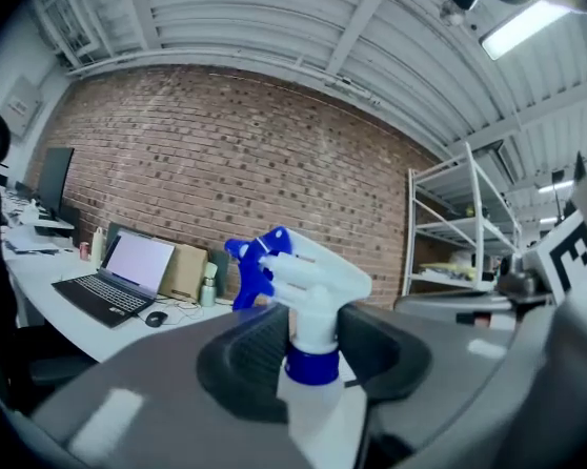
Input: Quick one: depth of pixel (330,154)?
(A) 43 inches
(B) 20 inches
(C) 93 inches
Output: (A)
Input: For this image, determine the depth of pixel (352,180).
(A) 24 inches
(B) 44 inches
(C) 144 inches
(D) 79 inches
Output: (B)
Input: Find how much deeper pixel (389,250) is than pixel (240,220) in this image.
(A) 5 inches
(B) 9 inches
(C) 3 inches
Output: (B)
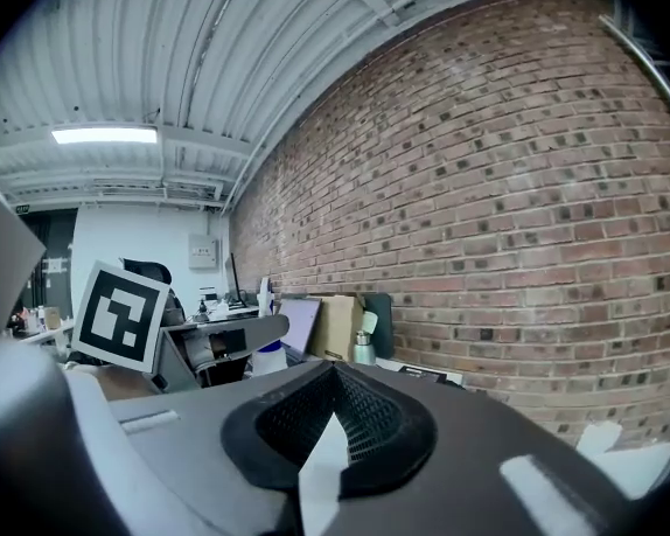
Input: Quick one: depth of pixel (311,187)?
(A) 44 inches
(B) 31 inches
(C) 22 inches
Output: (A)
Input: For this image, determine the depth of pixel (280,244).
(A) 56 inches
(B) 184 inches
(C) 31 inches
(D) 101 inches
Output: (A)
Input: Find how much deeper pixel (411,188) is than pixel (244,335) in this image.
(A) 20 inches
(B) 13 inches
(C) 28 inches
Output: (A)
